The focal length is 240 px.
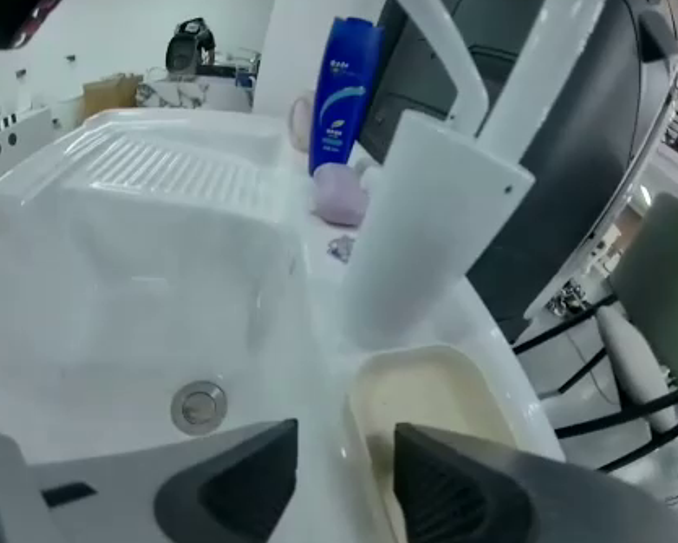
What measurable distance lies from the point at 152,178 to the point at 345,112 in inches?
10.12

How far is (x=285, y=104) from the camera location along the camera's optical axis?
0.575 metres

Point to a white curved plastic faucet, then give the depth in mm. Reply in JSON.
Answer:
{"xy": [420, 234], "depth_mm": 85}

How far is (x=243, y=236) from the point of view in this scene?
0.945 ft

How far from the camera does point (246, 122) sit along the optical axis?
398mm

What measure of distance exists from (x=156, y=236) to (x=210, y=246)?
0.228 feet

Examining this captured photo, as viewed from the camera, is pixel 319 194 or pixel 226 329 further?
pixel 226 329

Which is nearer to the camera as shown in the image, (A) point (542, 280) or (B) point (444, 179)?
(B) point (444, 179)

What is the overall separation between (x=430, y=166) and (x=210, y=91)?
0.995 m

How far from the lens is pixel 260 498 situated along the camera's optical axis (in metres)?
0.061

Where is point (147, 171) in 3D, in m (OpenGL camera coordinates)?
(-0.260, 0.142, -0.281)

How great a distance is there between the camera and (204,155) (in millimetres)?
358

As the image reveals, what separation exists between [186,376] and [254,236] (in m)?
0.182

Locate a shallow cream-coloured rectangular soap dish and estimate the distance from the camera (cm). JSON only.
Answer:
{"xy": [439, 382], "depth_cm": 11.9}

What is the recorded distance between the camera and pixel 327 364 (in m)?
0.126

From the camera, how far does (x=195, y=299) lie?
0.288 metres

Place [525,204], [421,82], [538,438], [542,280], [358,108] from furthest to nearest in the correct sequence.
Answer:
[542,280] → [421,82] → [525,204] → [358,108] → [538,438]

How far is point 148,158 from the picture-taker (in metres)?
0.303

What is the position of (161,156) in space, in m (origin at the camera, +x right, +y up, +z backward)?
(-0.267, 0.179, -0.317)
